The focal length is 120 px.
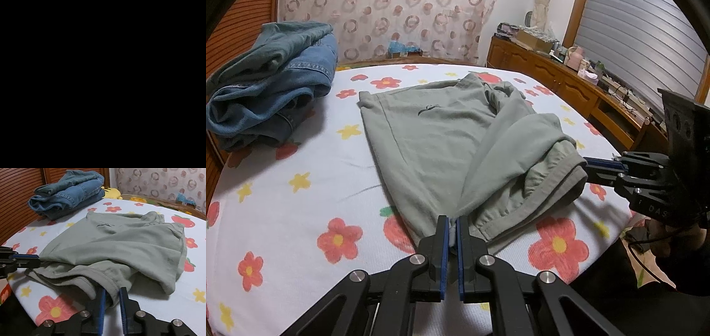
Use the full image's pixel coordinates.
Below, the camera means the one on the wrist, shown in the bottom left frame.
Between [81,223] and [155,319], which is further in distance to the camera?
[81,223]

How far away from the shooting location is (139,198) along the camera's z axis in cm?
128.9

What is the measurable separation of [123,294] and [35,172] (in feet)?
3.312

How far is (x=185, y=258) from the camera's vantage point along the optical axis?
18.8 cm

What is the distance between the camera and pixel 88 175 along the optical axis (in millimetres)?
418

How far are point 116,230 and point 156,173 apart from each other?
199.7 cm

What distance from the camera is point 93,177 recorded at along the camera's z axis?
0.406 metres

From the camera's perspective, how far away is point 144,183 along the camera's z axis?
181.3cm

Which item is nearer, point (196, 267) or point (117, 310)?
point (117, 310)

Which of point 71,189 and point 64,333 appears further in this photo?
point 71,189

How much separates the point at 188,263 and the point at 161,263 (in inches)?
3.37

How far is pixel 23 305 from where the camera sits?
15.5 centimetres

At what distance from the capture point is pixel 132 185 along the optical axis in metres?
1.983

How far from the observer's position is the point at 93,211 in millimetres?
400

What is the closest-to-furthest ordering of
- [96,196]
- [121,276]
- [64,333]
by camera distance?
[64,333] < [121,276] < [96,196]

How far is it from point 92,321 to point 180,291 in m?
0.143

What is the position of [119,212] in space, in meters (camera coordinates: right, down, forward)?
(0.050, -0.125, 0.373)

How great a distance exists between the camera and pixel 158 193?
5.775 ft

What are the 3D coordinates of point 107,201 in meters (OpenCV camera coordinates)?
(0.018, -0.202, 0.469)

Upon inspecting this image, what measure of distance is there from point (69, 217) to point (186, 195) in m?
1.958

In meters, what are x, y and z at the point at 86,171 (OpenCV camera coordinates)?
(-0.179, -0.808, 1.031)

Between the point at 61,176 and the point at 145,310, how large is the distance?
42.44 inches

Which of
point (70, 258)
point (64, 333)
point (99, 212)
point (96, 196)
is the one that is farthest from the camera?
point (96, 196)
